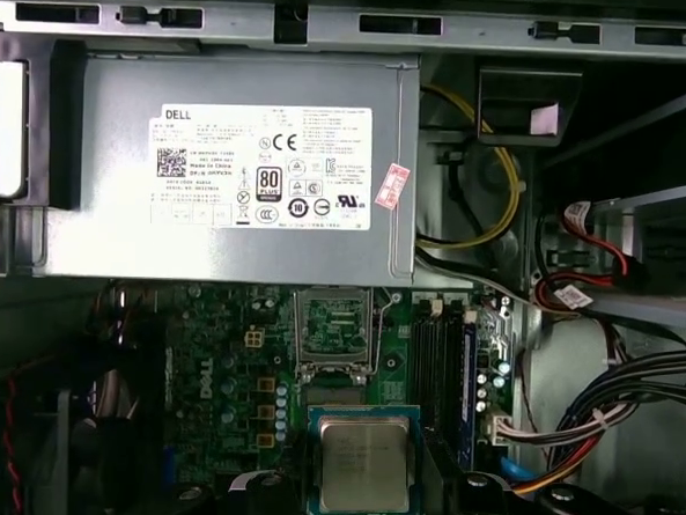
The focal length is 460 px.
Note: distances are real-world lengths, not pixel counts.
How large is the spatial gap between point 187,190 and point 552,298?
22.3cm

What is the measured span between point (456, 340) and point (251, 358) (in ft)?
0.435

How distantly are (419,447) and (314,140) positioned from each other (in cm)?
10.6

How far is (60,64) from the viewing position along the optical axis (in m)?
0.151

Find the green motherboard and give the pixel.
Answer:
(219, 375)

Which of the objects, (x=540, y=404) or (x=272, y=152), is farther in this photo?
(x=540, y=404)

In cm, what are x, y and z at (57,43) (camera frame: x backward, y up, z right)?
(-14.8, 7.0, -9.3)

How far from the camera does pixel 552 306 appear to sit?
0.922ft

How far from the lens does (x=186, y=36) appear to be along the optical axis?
5.87 inches

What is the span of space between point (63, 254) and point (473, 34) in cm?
15.8

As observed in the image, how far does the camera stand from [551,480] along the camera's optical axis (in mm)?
247

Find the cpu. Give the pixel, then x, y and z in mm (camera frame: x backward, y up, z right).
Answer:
(363,462), at (-147, -67, 7)

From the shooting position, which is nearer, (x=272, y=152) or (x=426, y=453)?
(x=426, y=453)

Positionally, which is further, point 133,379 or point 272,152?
point 133,379

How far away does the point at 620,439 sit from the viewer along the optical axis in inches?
12.57

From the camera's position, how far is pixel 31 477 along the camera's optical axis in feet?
0.505

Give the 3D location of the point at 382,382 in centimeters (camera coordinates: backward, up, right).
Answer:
(-29.9, -8.2, 2.6)

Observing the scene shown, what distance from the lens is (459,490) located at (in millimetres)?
107

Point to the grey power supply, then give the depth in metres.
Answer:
(229, 168), 0.158 metres

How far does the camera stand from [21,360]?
0.587 ft
